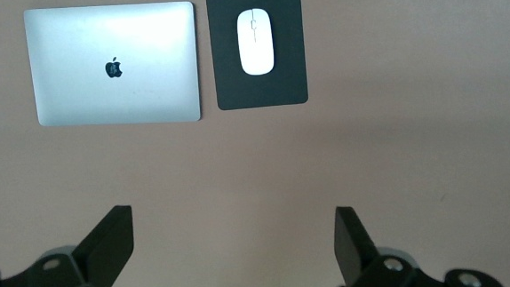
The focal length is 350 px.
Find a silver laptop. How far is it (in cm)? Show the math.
Location: (111, 64)
Opposite edges: (31, 69), (196, 61)
Size in the image = sqrt((196 - 31)^2 + (69 - 61)^2) = 165 px
Physical size: about 30.5 cm
Distance = focal length * physical size / size in the image = 350 * 30.5 / 165 = 64.7 cm
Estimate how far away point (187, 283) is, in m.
0.688
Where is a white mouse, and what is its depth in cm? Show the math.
Location: (253, 23)
Opposite edges: (251, 9), (259, 75)
Size in the image = sqrt((259 - 251)^2 + (75 - 9)^2) = 66 px
Physical size: about 11.5 cm
Distance = focal length * physical size / size in the image = 350 * 11.5 / 66 = 61.0 cm
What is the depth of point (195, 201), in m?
0.660
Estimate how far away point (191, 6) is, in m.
0.593
